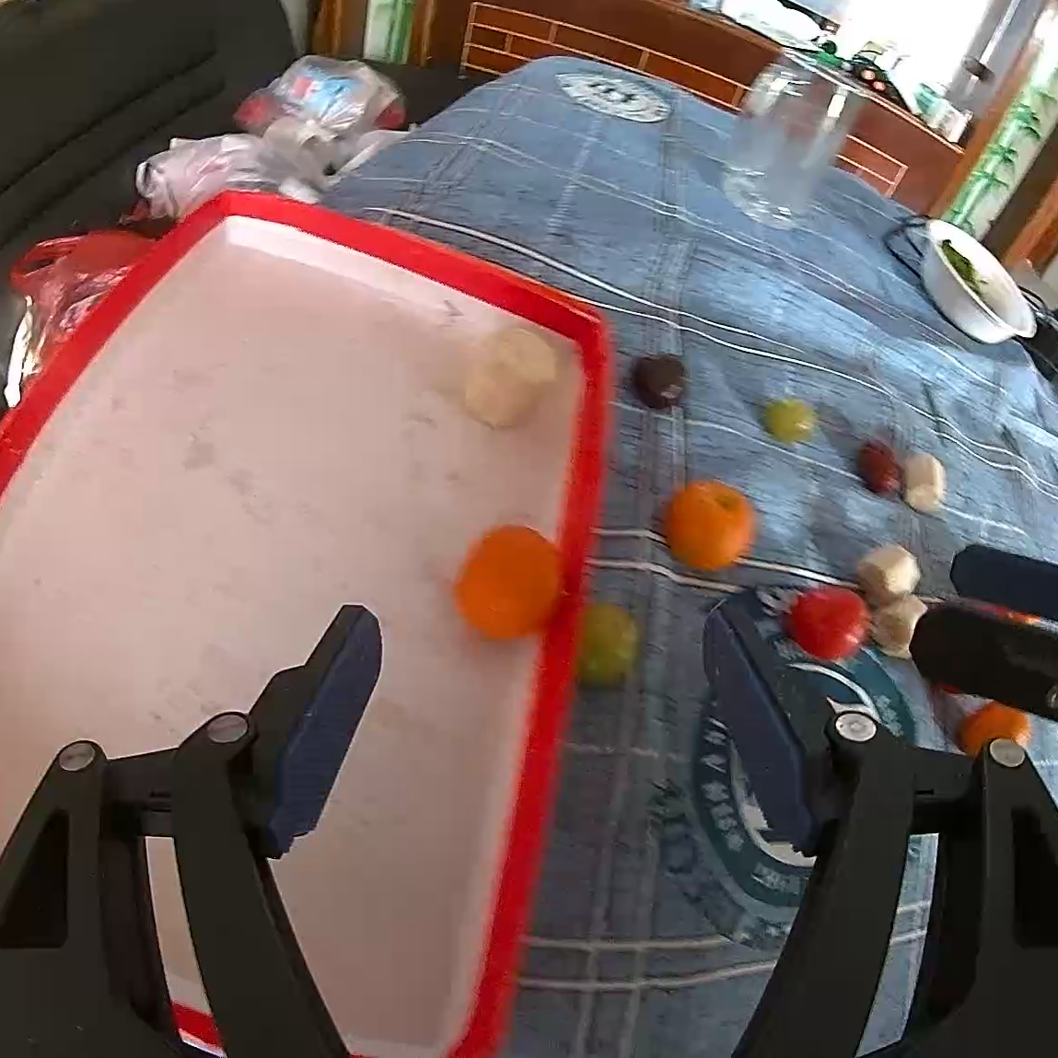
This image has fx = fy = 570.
Query: nearer the camera? the orange or the tray
Result: the orange
Query: Before the grasp: does the orange fit within a 0.7 inches grip aperture? Write 1 for yes and 0 for no.
Result: 0
Query: Please estimate how far the tray at (584, 451) lies from the orange at (507, 582).
Result: 2.8 inches
